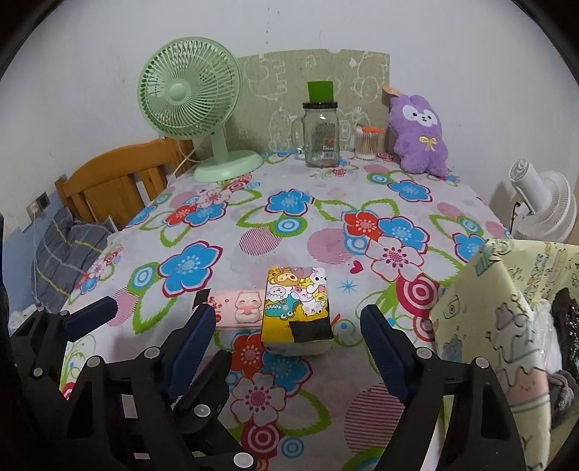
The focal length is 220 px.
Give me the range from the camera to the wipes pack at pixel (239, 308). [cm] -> 18.9 centimeters
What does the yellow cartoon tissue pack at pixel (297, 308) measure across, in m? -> 0.050 meters
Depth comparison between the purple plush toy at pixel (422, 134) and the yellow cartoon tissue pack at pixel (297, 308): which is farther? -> the purple plush toy
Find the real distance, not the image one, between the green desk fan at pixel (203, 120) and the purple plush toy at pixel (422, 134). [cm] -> 44.5 centimeters
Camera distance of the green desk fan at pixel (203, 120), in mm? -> 343 millimeters
